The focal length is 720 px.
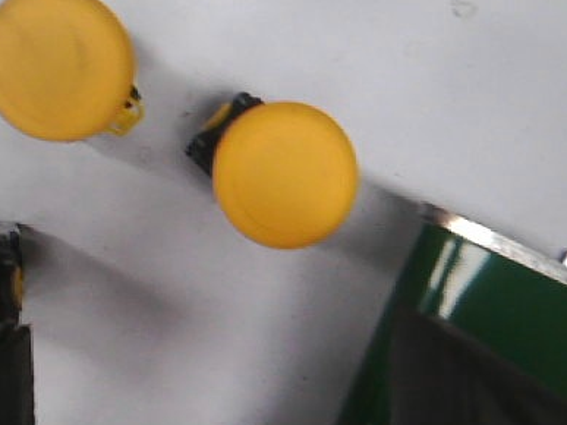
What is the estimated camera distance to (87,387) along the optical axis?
10.24 inches

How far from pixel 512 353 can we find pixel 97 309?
0.456 feet

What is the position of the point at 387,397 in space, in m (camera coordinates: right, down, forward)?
(0.029, 0.053, 0.211)

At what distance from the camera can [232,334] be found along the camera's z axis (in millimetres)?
268

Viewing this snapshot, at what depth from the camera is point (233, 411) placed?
0.272m

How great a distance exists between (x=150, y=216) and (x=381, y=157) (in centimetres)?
8.8

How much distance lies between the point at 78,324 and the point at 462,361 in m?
0.182

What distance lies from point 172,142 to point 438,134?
0.325 ft

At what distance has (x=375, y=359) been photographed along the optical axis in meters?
0.214

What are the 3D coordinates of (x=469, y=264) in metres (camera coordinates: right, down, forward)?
(0.052, 0.014, 0.208)

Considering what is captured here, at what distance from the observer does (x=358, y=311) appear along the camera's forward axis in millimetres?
277

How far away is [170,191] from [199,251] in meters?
0.025

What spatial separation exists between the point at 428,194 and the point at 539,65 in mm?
63

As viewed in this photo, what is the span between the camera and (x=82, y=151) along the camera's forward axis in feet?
0.815

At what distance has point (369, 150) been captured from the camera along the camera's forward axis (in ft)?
0.885

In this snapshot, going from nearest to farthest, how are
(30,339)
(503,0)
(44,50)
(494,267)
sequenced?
(30,339) < (44,50) < (494,267) < (503,0)

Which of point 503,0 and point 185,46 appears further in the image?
point 503,0

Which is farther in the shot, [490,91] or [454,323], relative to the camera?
[490,91]

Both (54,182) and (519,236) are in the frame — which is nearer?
(54,182)

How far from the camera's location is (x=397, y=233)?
276 millimetres

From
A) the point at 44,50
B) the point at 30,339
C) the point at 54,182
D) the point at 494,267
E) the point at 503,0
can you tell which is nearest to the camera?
the point at 30,339

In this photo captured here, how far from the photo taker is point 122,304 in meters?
0.259

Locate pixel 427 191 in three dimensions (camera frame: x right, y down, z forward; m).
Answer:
(0.053, -0.008, 0.276)
